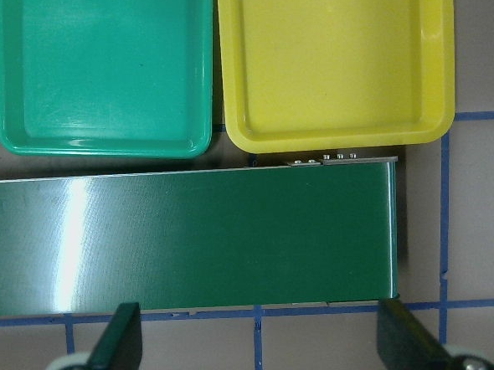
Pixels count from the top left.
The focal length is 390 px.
- how much left or right till im lined up with the green tray at [104, 49]
Tell me briefly.
- Should be 16.3 centimetres to the left.
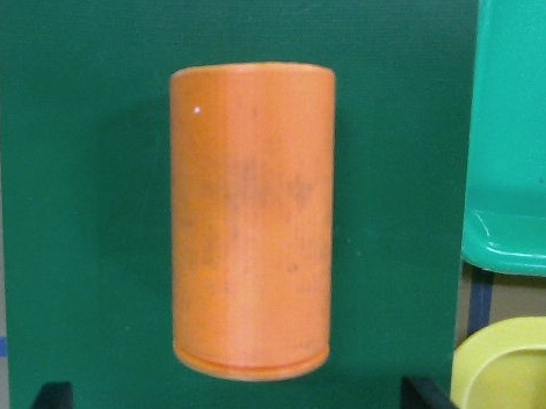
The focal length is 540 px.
- how much left or right till im lined up with the orange cylinder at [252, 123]
Tell me briefly.
- Should be 0.2 centimetres to the right.
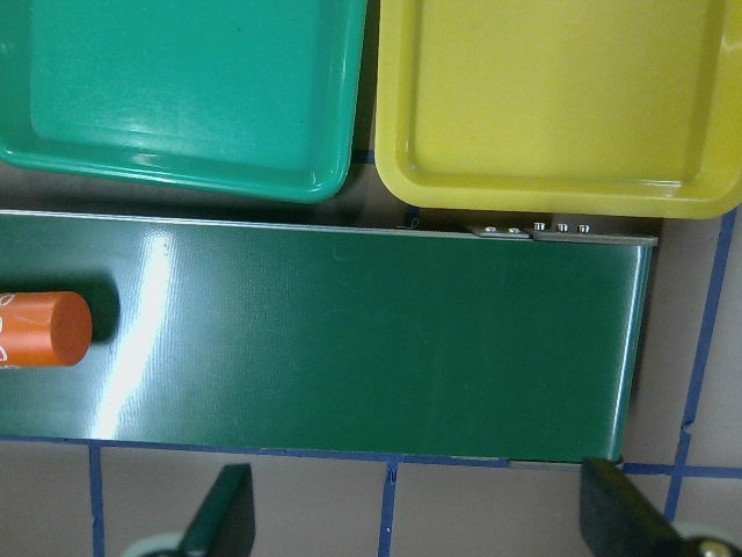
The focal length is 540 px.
- how much left or right till im lined up with the green tray at [225, 95]
Tell me briefly.
- Should be 11.8 centimetres to the left.
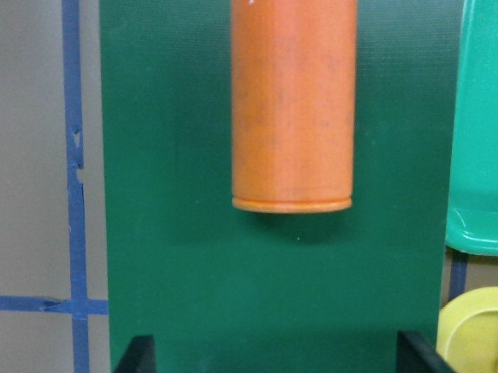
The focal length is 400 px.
- how much left or right till im lined up with the green tray at [483, 184]
Tell me briefly.
- Should be 13.2 centimetres to the right.
